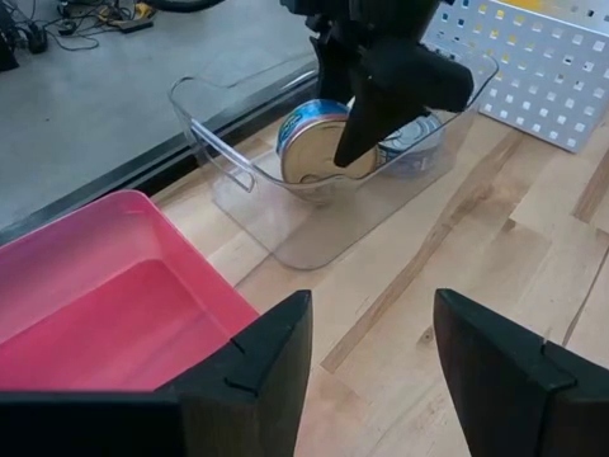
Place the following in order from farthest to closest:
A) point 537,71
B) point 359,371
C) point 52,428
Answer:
point 537,71, point 359,371, point 52,428

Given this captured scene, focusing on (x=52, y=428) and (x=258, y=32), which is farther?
(x=258, y=32)

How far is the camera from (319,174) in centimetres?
35.1

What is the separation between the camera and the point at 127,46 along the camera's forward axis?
2.469 metres

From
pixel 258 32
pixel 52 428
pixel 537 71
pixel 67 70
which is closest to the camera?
pixel 52 428

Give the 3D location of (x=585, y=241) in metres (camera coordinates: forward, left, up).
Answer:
(0.349, -0.254, -0.012)

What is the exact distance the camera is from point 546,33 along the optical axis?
1.260 ft

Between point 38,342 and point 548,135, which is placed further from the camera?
point 548,135

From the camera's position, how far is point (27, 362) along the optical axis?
29.3 cm

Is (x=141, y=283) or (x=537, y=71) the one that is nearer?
(x=141, y=283)

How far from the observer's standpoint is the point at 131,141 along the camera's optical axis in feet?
6.181

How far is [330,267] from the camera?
1.116 feet

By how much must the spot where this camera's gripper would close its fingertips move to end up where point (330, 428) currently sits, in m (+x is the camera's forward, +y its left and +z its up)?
(0.149, 0.003, -0.106)

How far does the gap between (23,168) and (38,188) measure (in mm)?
163

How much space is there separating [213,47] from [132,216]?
95.78 inches

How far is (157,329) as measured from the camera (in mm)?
309

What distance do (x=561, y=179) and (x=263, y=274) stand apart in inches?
12.60

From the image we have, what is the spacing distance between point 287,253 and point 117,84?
2.211 m

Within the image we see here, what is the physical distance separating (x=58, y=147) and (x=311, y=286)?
6.215ft

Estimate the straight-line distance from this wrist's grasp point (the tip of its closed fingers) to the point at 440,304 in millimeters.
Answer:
18

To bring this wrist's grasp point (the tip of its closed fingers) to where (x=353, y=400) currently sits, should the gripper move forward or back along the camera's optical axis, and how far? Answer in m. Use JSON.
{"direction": "forward", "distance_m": 0.160}

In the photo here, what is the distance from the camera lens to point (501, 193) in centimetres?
39.3

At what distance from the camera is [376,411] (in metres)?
0.262

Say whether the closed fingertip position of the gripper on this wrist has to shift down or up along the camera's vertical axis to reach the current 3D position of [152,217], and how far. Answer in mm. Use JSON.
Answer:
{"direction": "up", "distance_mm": 28}

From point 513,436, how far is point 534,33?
0.444 meters

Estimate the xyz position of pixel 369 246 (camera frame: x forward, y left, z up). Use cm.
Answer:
(35.3, -5.7, -1.6)

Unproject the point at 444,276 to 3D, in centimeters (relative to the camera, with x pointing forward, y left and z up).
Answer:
(33.1, -11.6, -3.9)
